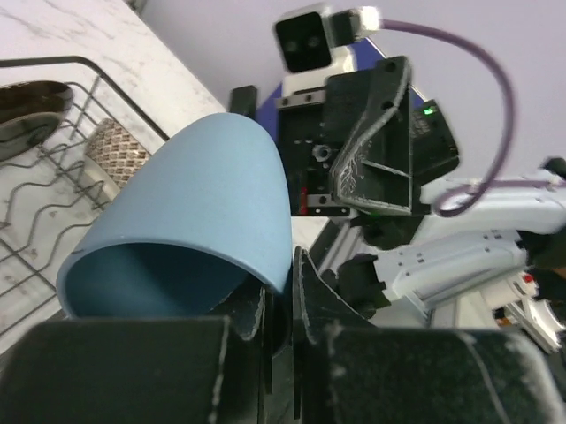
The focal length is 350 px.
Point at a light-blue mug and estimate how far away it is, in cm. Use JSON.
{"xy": [199, 221], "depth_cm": 10.0}
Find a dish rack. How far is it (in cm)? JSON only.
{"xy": [48, 208], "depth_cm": 42.2}
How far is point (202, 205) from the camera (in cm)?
10.6
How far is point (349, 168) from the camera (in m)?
0.167
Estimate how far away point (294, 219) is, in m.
0.725
